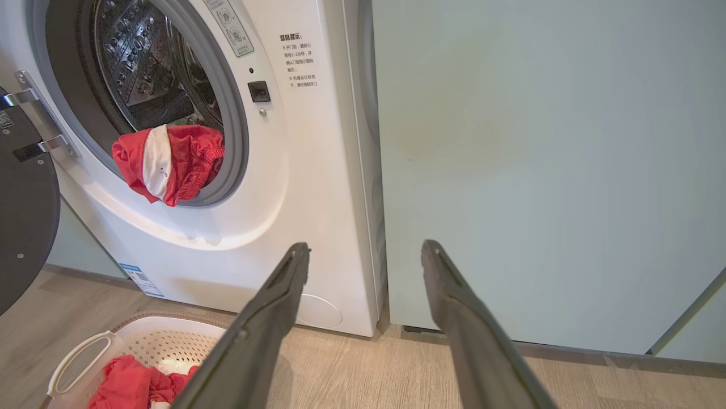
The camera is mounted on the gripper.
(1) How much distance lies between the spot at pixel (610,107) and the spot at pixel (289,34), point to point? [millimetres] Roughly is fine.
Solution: about 294 mm
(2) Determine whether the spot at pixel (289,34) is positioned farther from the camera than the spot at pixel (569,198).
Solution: no
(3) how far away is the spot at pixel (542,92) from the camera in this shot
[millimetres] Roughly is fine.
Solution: about 238 mm
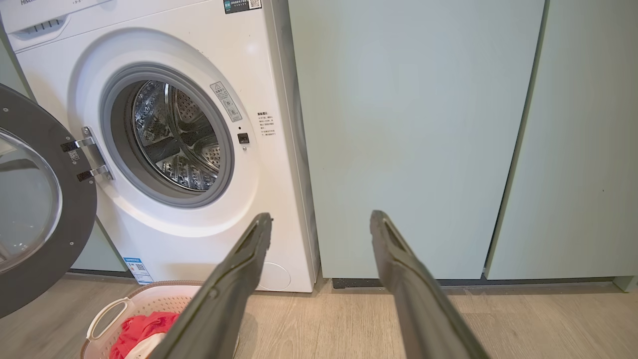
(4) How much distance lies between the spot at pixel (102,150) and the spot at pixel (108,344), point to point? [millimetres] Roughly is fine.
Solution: about 452 mm
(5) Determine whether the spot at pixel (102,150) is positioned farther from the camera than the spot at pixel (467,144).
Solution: yes
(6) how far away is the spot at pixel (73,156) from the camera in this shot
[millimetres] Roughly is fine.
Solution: about 535 mm
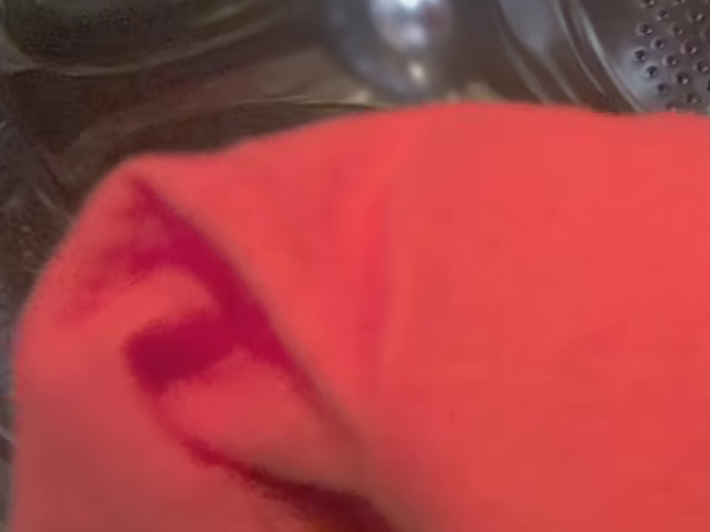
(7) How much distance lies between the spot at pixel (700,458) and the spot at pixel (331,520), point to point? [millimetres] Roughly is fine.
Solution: about 34 mm
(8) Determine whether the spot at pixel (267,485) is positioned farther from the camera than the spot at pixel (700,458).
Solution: yes
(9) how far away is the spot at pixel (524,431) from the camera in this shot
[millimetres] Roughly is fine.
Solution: about 68 mm
